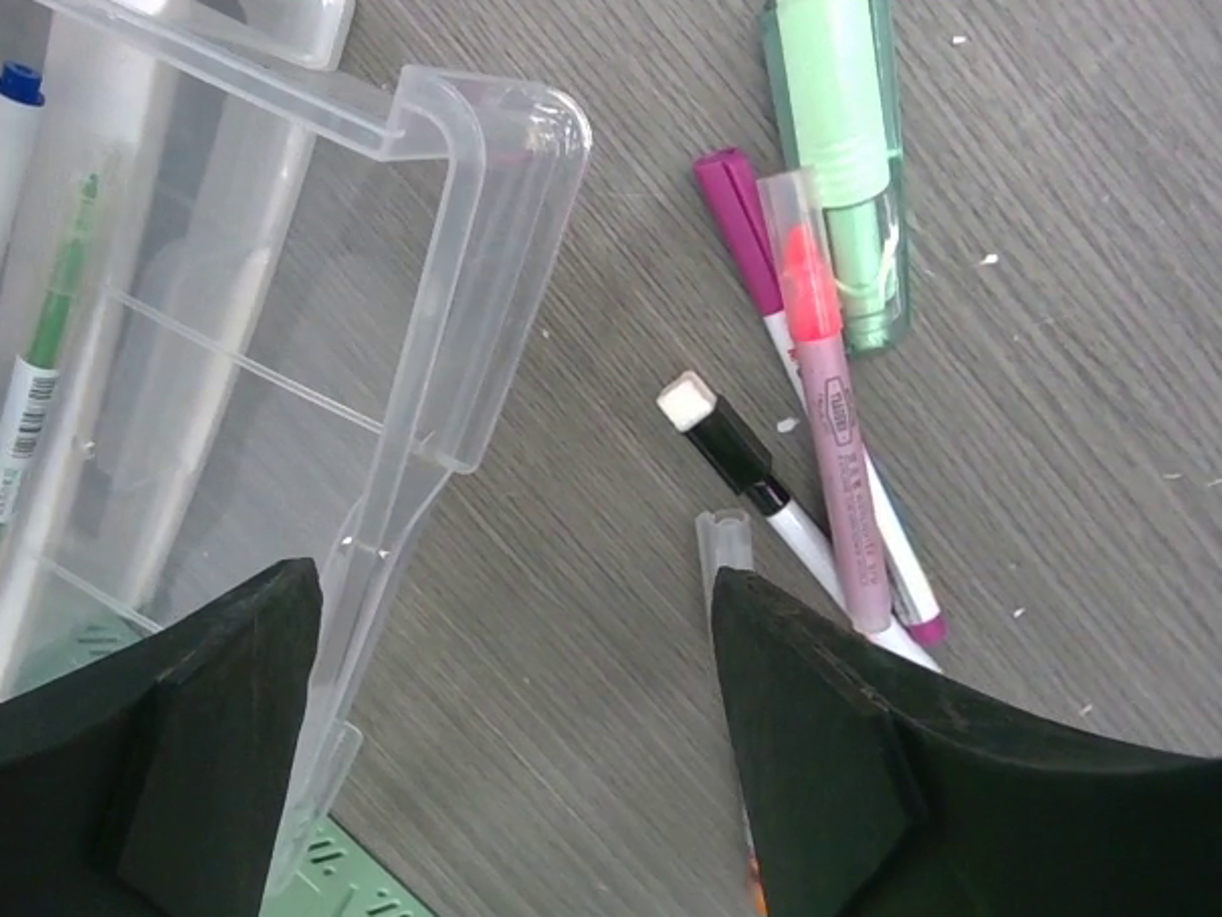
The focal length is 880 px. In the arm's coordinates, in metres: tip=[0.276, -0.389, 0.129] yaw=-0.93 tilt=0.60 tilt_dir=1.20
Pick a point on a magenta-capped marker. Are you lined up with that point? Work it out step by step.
Magenta-capped marker: pixel (722, 168)
Spot straight below the gripper: (648, 407)
Error right in the image ≈ 0.016 m
Error up in the image ≈ 0.064 m
Image right, in the arm's axes = (cos(yaw), sin(yaw)) = (cos(-0.93), sin(-0.93)) = (0.598, -0.802)
Image up, in the arm's axes = (-sin(yaw), cos(yaw)) = (0.802, 0.598)
Move = error right × image right + error up × image up = 0.016 × (0.598, -0.802) + 0.064 × (0.802, 0.598) = (0.061, 0.025) m
New position = tip + move = (0.276, -0.389) + (0.061, 0.025) = (0.337, -0.364) m
Length of the move = √(0.061² + 0.025²) = 0.066 m
Lined up (within 0.02 m)? 0.066 ≥ 0.02, so no
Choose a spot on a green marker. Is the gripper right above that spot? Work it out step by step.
Green marker: pixel (67, 259)
Spot straight below the gripper: (648, 407)
Error right in the image ≈ -0.181 m
Error up in the image ≈ 0.035 m
Image right, in the arm's axes = (cos(yaw), sin(yaw)) = (cos(-0.93), sin(-0.93)) = (0.598, -0.802)
Image up, in the arm's axes = (-sin(yaw), cos(yaw)) = (0.802, 0.598)
Move = error right × image right + error up × image up = -0.181 × (0.598, -0.802) + 0.035 × (0.802, 0.598) = (-0.080, 0.166) m
New position = tip + move = (0.276, -0.389) + (-0.080, 0.166) = (0.196, -0.223) m
Length of the move = √((-0.080)² + 0.166²) = 0.184 m
Lined up (within 0.02 m)? 0.184 ≥ 0.02, so no
